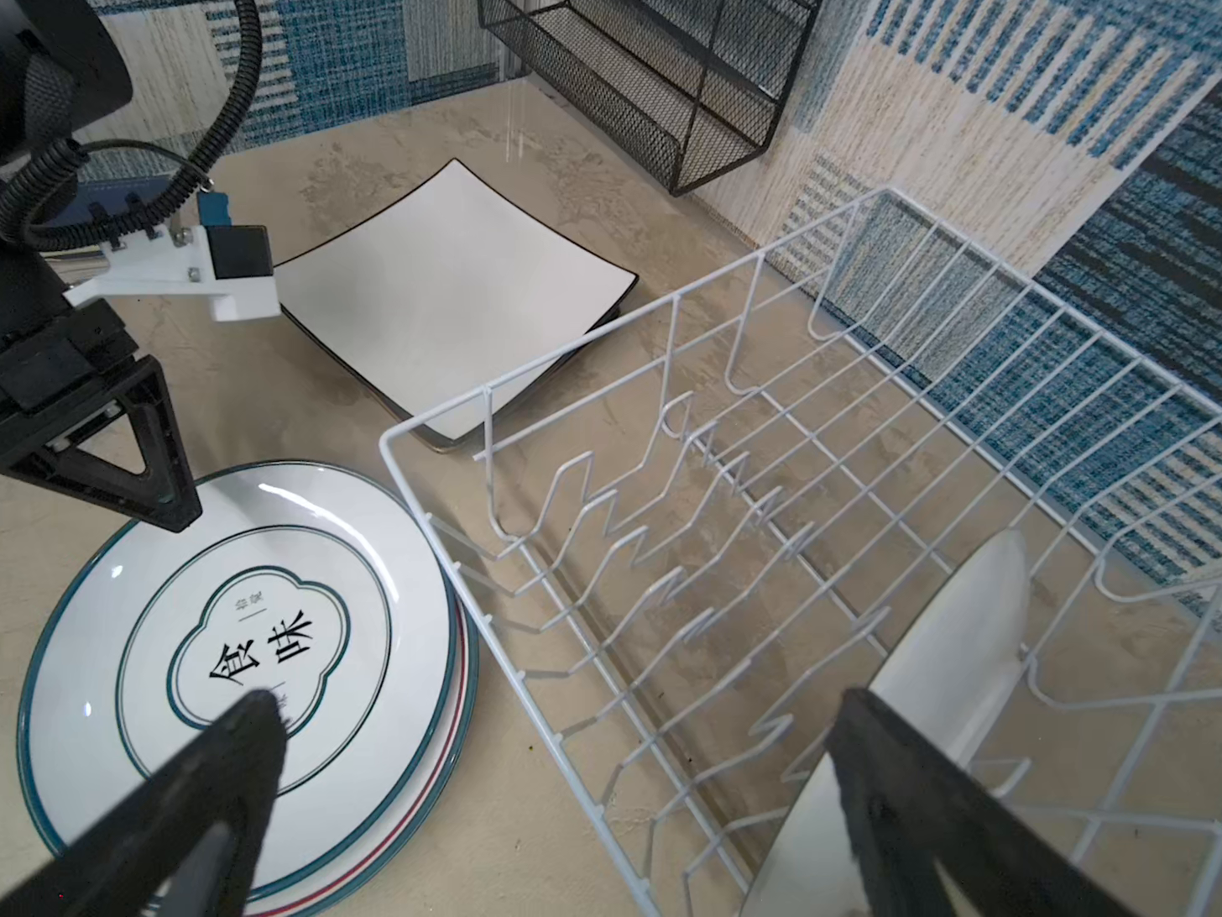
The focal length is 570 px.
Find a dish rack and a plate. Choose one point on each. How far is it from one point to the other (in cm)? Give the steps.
Dish rack: at (705, 526), depth: about 39.9 cm
Plate: at (291, 596), depth: about 33.0 cm
Offset across the image: about 26.0 cm
Depth offset = 39.9 - 33.0 = 6.9 cm
Distance = sqrt(offset across the image^2 + depth offset^2) = sqrt(26.0^2 + 6.9^2) = 26.9 cm
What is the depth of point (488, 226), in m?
0.49
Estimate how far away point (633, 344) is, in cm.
48.9
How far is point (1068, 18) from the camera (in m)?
0.36
